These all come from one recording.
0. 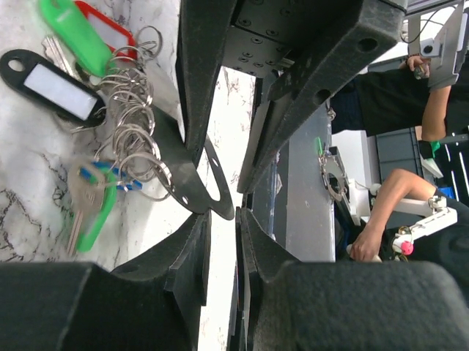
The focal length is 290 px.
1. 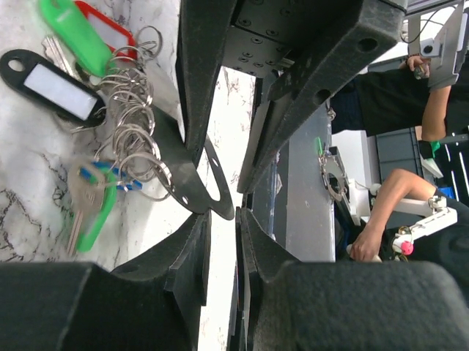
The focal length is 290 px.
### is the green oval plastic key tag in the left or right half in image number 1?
Left

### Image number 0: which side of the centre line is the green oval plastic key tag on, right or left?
Left

